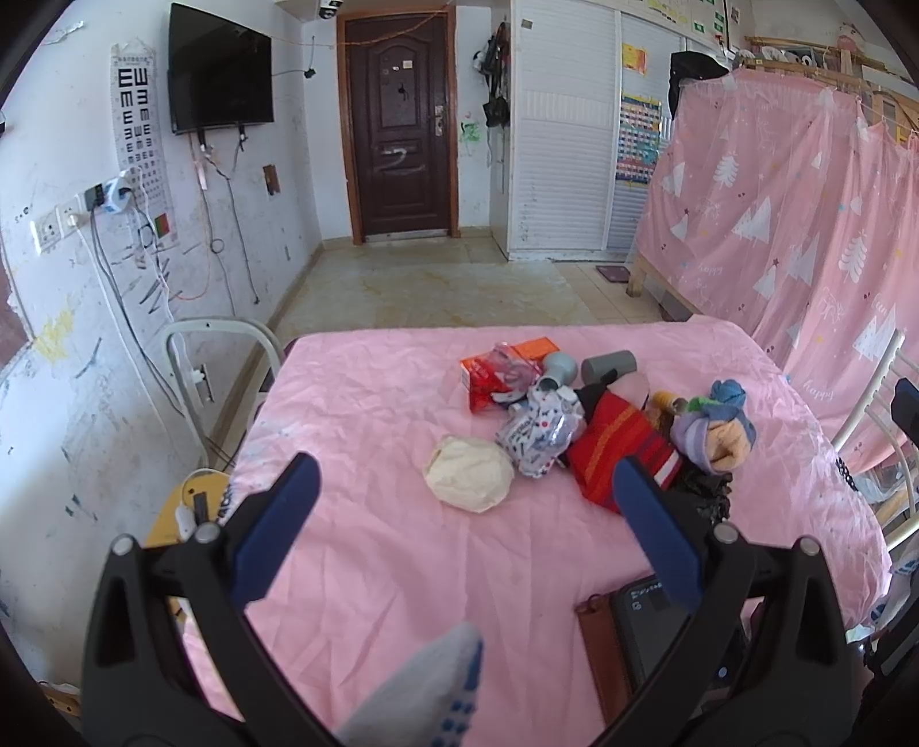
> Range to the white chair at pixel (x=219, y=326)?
~45.2 centimetres
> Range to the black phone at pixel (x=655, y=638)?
~12.0 centimetres
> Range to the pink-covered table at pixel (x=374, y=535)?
~19.7 centimetres
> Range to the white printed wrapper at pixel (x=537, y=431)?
~21.5 centimetres
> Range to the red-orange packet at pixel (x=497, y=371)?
~26.1 centimetres
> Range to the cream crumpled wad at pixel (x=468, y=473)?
~20.7 centimetres
